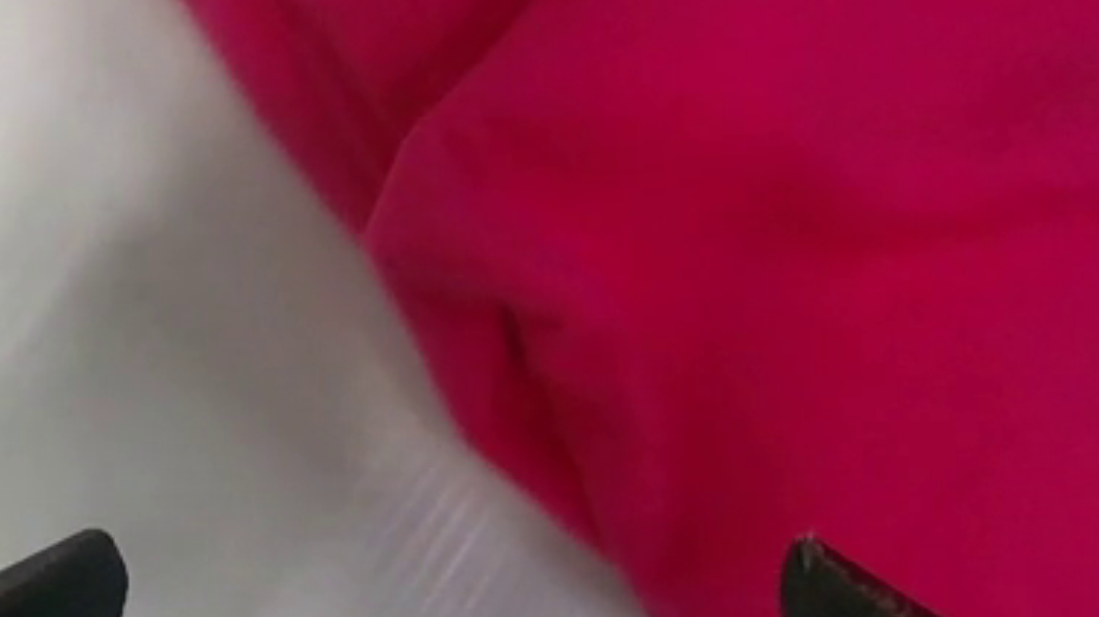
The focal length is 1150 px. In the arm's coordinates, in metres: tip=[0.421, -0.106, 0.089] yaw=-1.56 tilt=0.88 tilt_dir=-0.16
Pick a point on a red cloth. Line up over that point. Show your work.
Red cloth: at (930, 130)
Spot straight below the gripper: (377, 509)
Offset right in the picture ≈ 0.102 m
Offset up in the picture ≈ 0.073 m
Picture right, in the arm's axes = (cos(yaw), sin(yaw)) = (cos(-1.56), sin(-1.56)) = (0.011, -1.000)
Picture up, in the arm's axes = (-sin(yaw), cos(yaw)) = (1.000, 0.011)
Move = offset right * picture right + offset up * picture up = 0.102 * (0.011, -1.000) + 0.073 * (1.000, 0.011) = (0.074, -0.101) m
Target = tip + move = (0.421, -0.106) + (0.074, -0.101) = (0.495, -0.207) m
Distance to move = sqrt(0.074^2 + (-0.101)^2) = 0.125 m
Lined up before moving (within 0.02 m)? 0.125 >= 0.02, so no
